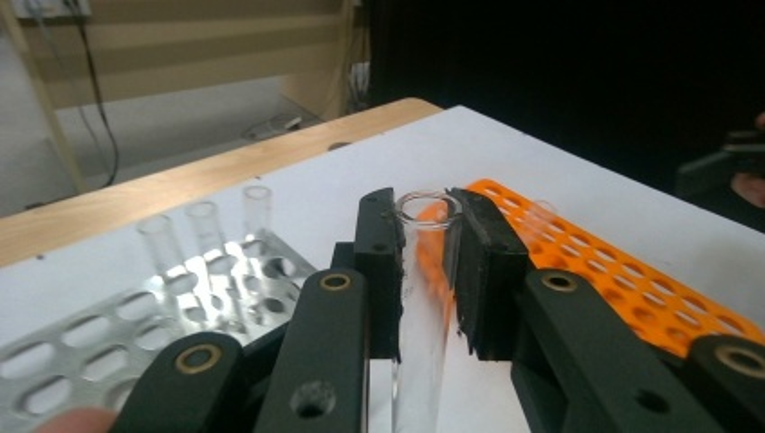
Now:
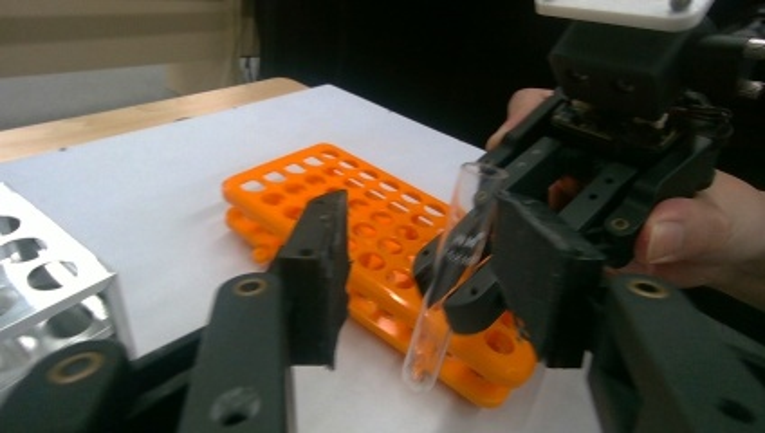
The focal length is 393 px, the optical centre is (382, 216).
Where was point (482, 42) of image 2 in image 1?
[609, 50]
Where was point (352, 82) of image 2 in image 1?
[461, 90]
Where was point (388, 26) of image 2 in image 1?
[503, 34]
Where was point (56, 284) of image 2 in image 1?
hidden
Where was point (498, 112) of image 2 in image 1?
[625, 125]
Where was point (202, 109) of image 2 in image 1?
[351, 133]
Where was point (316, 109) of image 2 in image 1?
[454, 133]
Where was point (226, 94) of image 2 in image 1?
[367, 118]
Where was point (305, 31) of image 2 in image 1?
[417, 41]
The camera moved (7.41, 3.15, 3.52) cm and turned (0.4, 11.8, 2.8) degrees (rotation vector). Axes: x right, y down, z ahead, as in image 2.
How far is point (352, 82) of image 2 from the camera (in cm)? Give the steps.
Match in image 1: (461, 90)
Lens distortion: small
With the camera's turn undone = (461, 90) rotated by (-0.4, -11.8, -2.8) degrees = (373, 94)
Parallax in x = 373 - 352 = 21 px
Pixels from centre = 373 - 382 = -9 px
Depth = (focal length * move right - pixels from centre * move ahead) / parallax = (393 * 7.41 - (-9) * 3.52) / 21 = (2912.13 - (-31.68)) / 21 = 2943.81 / 21 = 140.2 cm
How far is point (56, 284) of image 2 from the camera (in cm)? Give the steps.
Match in image 1: hidden, so can't triangulate
Estimated depth ~ 16.4 cm
